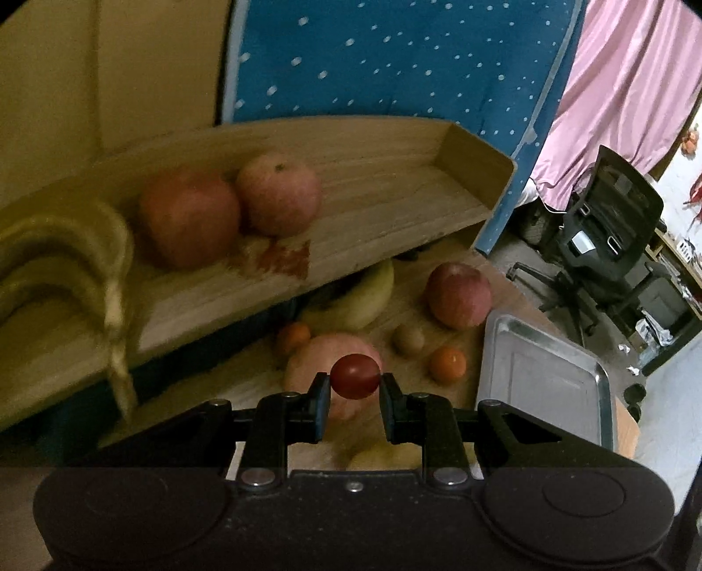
Quick sanity check: pixel (461,266) more than 600 mm out from the camera? Yes or no? No
How far back from the lens is pixel (336,465), in mm? Answer in a sentence. Measured from the camera, pixel (336,465) is 210 mm away.
Would you say pixel (227,253) or pixel (324,292) is farther from the camera? Answer in a sentence. Looking at pixel (227,253) and pixel (324,292), the one further back is pixel (324,292).
What is the distance between the camera and pixel (320,422), in mm? Answer in a sentence. From where the picture was taken, pixel (320,422) is about 105 mm away.
Find the distance between pixel (614,419) and the camera. Measure in mm. Answer in a sentence. Looking through the camera, pixel (614,419) is about 272 mm away.
What's the straight distance from pixel (336,465) over to pixel (227,253), in mm? Answer in a sentence. The vector from pixel (336,465) to pixel (227,253) has a length of 167 mm.
